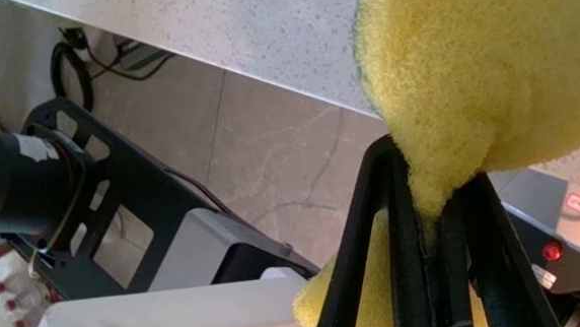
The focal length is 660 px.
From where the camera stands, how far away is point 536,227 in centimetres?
97.8

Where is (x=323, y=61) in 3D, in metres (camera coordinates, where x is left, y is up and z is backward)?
(-0.024, 0.069, -0.450)

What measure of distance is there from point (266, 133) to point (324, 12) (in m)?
1.171

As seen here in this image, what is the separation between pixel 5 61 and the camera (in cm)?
222.7

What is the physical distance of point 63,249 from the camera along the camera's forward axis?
61.9cm

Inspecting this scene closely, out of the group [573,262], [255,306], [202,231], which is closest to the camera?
[255,306]

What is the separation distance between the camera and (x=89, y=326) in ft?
0.963

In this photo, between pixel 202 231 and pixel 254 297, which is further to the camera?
pixel 202 231

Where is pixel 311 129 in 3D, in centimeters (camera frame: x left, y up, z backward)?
(-5.4, 8.0, -152.9)

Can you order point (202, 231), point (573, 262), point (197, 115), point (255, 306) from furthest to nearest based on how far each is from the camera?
point (197, 115) > point (573, 262) > point (202, 231) > point (255, 306)

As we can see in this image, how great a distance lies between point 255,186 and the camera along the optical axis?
164.3 cm

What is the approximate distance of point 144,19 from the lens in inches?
21.88

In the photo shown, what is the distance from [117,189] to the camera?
608mm

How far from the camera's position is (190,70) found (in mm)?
1753

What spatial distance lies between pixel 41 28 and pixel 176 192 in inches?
67.34

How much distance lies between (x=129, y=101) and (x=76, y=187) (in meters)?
1.340

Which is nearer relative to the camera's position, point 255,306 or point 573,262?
point 255,306

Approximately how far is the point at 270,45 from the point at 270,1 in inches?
1.18

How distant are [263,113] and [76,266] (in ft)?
3.364

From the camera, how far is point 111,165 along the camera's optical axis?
2.008ft

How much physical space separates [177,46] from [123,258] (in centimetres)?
19.6

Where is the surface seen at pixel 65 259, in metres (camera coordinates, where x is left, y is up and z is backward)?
(0.202, -0.087, -0.624)
